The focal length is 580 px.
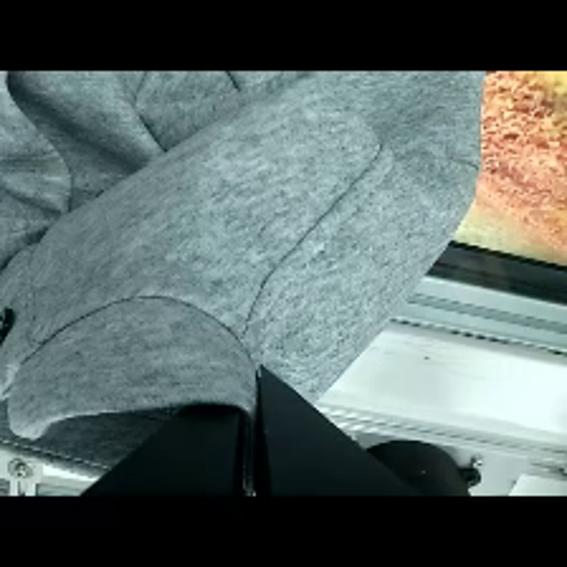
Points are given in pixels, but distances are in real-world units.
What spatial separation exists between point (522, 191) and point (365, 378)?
16.5 cm

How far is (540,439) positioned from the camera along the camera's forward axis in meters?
0.453

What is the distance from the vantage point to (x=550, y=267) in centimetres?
39.5

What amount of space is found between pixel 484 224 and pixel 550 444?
0.638 feet

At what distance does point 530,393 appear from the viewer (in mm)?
437

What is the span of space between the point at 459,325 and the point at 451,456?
0.104 m

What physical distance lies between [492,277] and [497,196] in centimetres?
5.8

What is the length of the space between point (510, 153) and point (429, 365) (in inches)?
6.14

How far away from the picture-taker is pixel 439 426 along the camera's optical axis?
446 mm

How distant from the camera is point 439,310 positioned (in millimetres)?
408

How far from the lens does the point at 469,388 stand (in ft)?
1.427

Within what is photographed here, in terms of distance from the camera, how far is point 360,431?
1.452 ft

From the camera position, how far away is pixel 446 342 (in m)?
0.418

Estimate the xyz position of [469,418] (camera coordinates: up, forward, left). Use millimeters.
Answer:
(-81, 446, -170)

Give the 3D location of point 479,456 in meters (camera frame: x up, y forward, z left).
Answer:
(-0.109, 0.443, -0.177)

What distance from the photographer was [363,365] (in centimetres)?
42.6

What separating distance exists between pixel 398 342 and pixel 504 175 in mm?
131

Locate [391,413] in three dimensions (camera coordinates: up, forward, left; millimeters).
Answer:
(-77, 444, -110)
